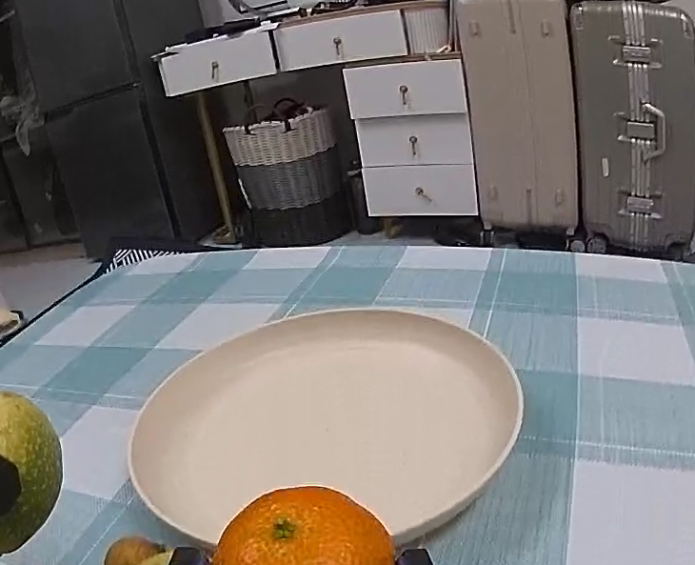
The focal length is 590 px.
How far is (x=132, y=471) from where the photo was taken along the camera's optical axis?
0.885 feet

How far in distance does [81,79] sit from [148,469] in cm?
271.6

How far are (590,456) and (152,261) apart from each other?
1.841 ft

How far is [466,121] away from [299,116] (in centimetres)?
65.8

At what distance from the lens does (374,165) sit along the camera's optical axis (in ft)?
7.438

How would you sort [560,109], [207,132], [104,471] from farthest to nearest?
[207,132], [560,109], [104,471]

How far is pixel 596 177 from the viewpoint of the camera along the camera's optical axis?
202.2 cm

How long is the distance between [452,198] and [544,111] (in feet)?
1.645

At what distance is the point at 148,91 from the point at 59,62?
1.747 ft

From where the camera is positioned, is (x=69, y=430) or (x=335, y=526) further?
(x=69, y=430)

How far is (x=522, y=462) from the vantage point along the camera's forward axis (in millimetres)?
284

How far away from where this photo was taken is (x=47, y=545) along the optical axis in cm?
26.5

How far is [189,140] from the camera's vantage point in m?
2.720

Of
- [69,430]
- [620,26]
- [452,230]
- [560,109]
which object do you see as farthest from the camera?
[452,230]

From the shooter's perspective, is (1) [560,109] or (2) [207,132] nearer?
(1) [560,109]

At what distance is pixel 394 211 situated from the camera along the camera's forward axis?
7.640 ft

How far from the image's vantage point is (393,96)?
209.3 centimetres

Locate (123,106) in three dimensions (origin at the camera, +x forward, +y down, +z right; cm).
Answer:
(248.6, -85.9, -99.4)

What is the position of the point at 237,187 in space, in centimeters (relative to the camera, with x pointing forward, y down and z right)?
(288.8, -49.1, -53.8)

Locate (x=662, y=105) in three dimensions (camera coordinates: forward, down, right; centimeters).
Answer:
(181.3, -69.1, 110.9)

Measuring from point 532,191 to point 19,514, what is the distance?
217.5 cm

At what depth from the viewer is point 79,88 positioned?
2.517 m
